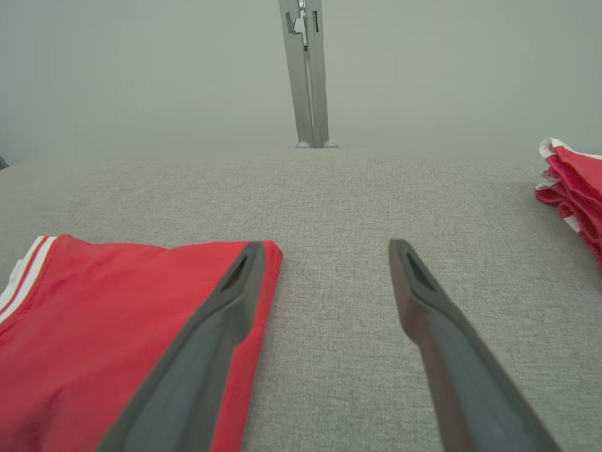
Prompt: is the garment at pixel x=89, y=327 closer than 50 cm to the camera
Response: Yes

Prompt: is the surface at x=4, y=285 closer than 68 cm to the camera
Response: Yes

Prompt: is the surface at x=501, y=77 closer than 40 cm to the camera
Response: No

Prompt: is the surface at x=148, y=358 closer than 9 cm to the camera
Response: No

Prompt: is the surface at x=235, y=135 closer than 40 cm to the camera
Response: No

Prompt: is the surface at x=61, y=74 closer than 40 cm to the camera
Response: No

